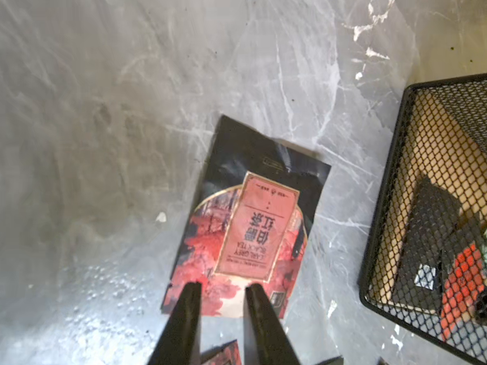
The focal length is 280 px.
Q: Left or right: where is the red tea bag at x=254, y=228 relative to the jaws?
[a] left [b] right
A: b
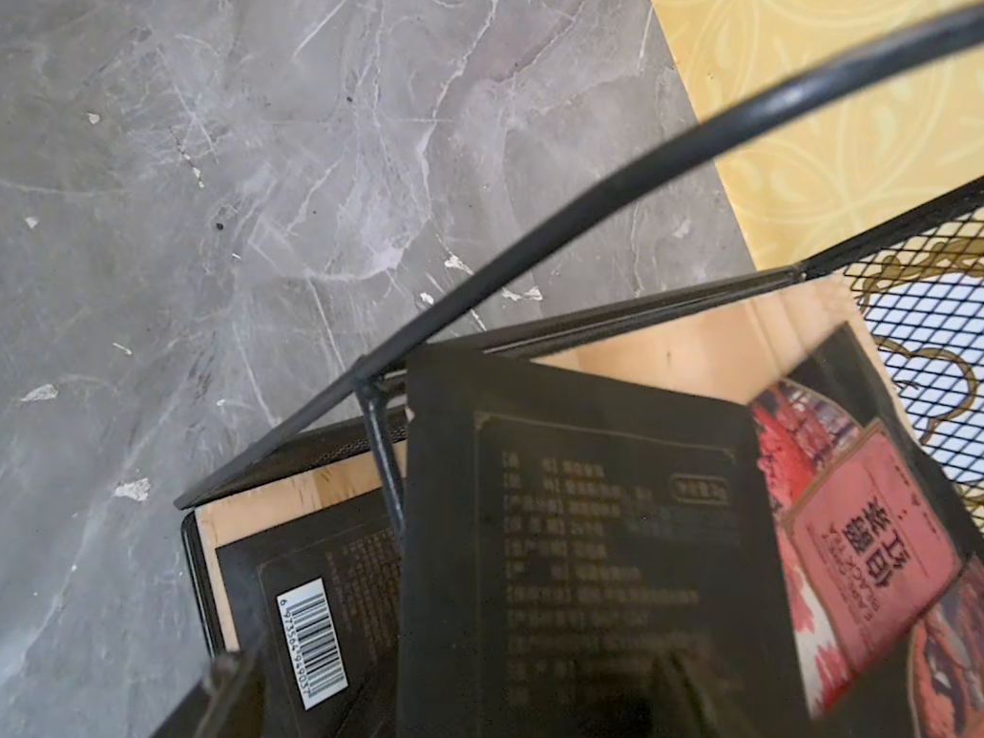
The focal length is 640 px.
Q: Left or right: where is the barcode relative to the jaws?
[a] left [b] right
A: a
